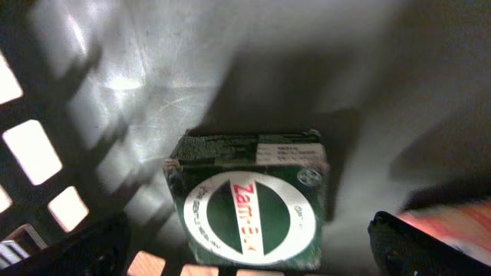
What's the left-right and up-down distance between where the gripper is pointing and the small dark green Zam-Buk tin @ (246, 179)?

right: 1 mm / up: 17 mm

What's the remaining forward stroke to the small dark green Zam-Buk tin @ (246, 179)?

7 mm

